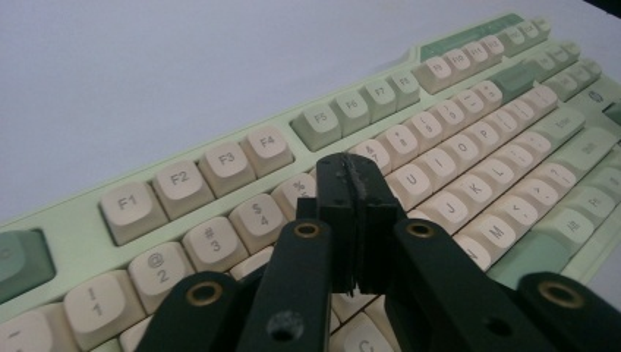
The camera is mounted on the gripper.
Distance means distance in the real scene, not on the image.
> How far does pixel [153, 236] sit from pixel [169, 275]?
1.9 centimeters
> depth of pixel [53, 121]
17.1 centimeters
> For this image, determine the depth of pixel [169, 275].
10.0 centimeters
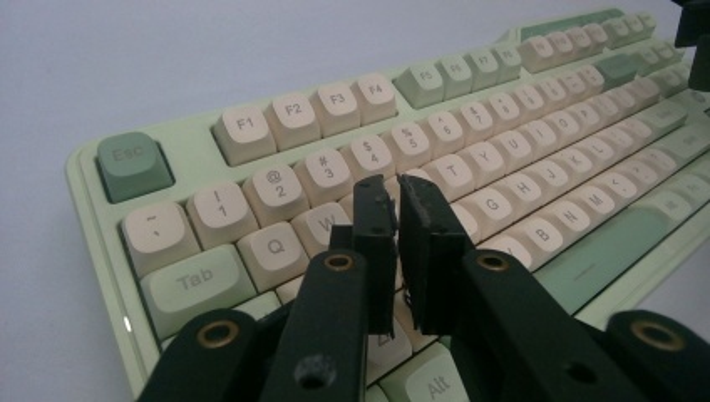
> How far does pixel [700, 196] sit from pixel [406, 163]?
14.2 centimeters
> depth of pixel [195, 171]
12.2 centimeters
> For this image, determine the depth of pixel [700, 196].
16.5 centimeters
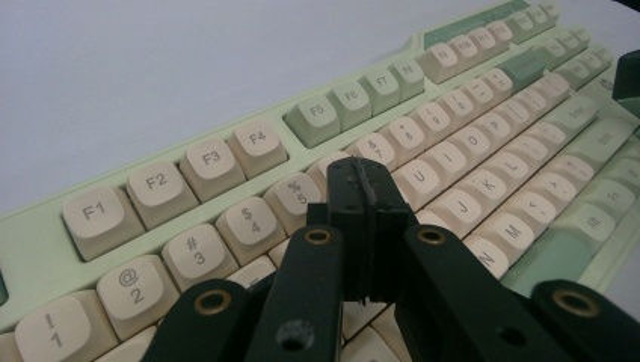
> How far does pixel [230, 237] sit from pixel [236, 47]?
15.5 centimeters
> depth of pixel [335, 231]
7.4 centimeters
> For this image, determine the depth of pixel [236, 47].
21.2 centimeters
